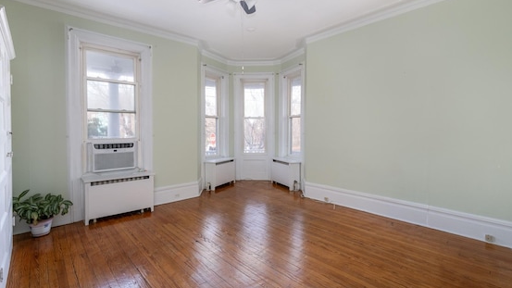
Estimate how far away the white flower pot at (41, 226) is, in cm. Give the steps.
Endpoints: (30, 230), (52, 224)
Actual span ≈ 27.2 cm
Apparent span = √((52 - 30)² + (230 - 224)²) = 23 px
Focal length ≈ 230 px
Depth = focal length × actual span / apparent span = 230 × 27.2 / 23 = 272.0 cm
